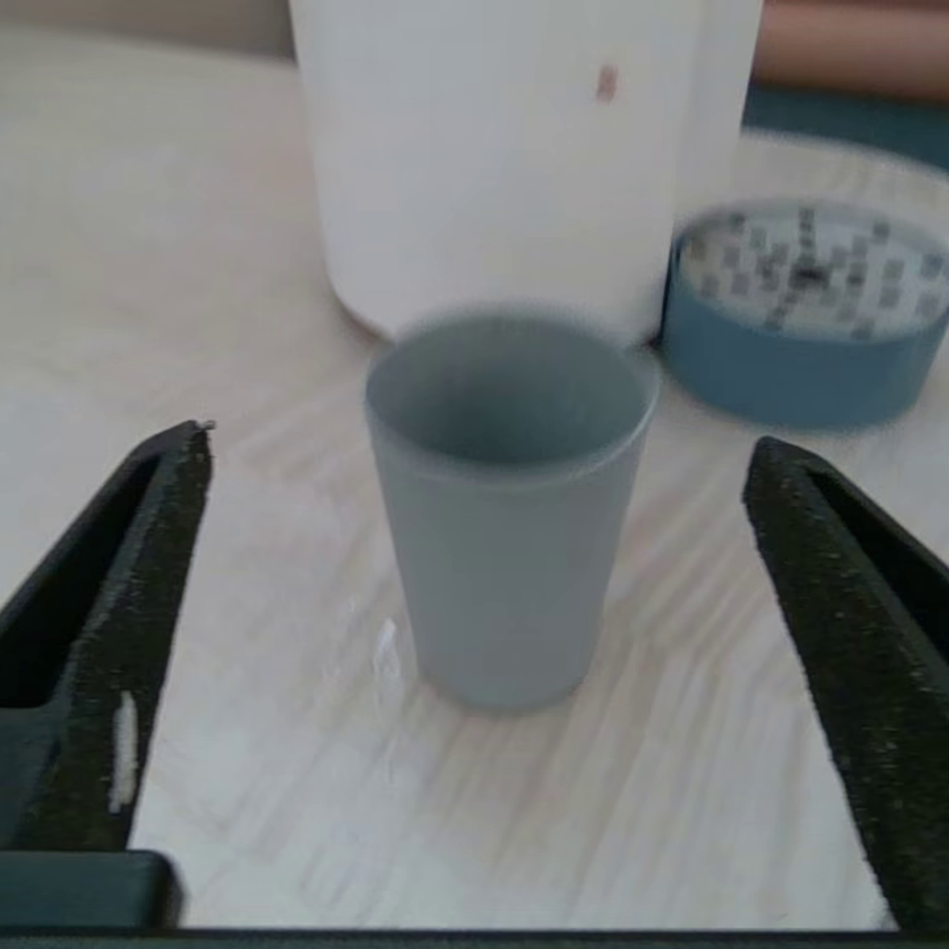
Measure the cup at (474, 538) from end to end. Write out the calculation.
Physical size ≈ 13.4 cm
Edges: (438, 687), (532, 307)
Size in pixels = √((532 − 438)² + (687 − 307)²) = 391 px
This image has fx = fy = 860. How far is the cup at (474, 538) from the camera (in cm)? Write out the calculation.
Depth = focal length × physical size / size in pixels = 860 × 13.4 / 391 = 29.5 cm
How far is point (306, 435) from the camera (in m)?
0.432
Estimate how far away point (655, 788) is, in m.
0.271
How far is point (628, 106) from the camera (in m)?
0.351
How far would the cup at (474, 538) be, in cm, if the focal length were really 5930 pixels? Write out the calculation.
Depth = focal length × physical size / size in pixels = 5930 × 13.4 / 391 = 203.2 cm
